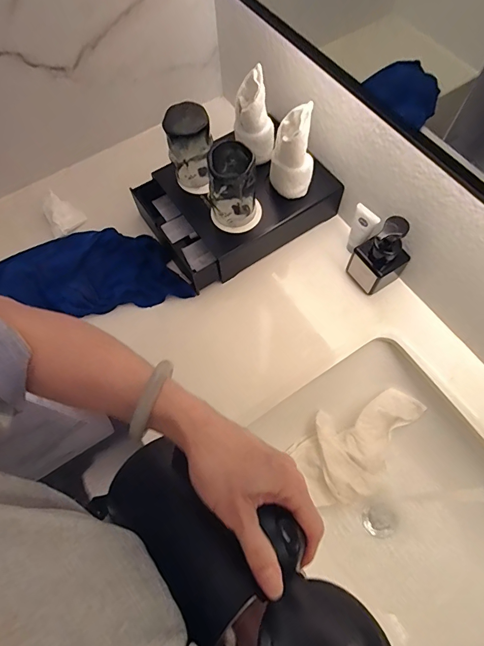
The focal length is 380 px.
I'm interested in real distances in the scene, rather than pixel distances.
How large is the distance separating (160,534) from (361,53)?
108.5 centimetres

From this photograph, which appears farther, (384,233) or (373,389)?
(373,389)

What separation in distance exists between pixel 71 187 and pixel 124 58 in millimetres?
253

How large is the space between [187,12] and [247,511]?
80.5 centimetres

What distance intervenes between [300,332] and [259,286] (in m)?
0.108

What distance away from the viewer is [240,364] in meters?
0.625

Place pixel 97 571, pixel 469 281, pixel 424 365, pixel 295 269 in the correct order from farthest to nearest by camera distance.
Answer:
pixel 295 269 → pixel 424 365 → pixel 469 281 → pixel 97 571

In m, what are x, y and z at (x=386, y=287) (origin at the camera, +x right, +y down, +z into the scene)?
(0.249, -0.060, 0.647)

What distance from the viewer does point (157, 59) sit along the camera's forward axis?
708 mm

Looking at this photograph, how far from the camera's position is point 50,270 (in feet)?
2.169

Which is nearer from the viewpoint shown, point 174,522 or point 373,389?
point 174,522

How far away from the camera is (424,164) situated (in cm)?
49.0

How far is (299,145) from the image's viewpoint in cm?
54.6

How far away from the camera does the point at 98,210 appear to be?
2.460 feet

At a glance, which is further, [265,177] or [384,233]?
[265,177]

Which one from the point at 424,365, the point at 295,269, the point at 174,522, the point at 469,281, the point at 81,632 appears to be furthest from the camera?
the point at 295,269

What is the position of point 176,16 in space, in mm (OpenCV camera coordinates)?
(-116, -544, 671)

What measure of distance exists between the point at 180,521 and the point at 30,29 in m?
0.716

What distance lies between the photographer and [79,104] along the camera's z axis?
70.1 centimetres

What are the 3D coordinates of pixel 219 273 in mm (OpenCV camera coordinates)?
(-38, -83, 640)

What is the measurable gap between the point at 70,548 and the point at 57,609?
37 mm

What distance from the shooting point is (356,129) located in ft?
1.833

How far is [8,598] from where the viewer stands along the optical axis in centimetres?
18.5
